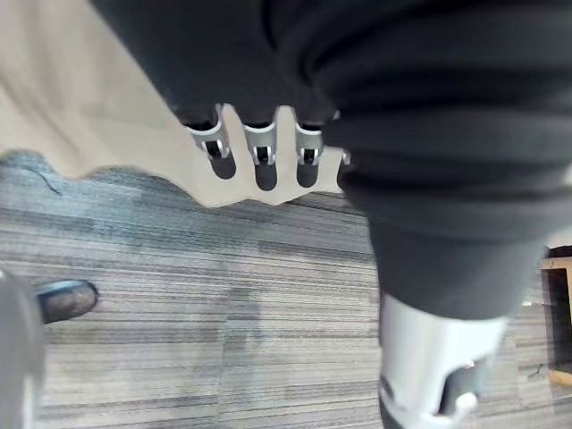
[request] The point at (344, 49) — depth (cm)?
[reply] around 4.6 cm
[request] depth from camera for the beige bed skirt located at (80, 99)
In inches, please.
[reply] around 8.6 in
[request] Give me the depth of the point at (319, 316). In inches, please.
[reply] around 23.1 in
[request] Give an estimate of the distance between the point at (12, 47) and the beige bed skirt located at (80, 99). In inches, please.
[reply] around 1.9 in
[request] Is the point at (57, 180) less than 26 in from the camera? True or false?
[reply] true
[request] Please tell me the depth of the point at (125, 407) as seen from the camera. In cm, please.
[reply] around 43.8 cm
